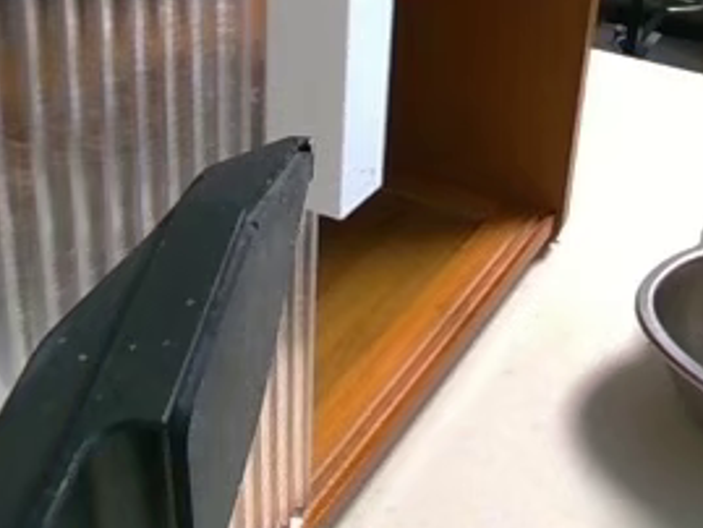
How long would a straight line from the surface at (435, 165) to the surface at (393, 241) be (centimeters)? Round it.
6
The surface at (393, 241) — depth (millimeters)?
450
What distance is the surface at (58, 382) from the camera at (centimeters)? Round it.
8
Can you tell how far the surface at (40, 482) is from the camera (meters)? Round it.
0.07
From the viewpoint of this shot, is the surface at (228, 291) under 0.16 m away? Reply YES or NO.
YES
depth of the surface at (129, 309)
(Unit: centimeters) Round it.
8
